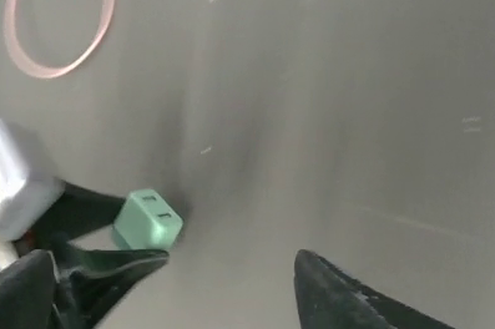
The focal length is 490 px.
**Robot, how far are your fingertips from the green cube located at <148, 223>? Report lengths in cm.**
19.4 centimetres

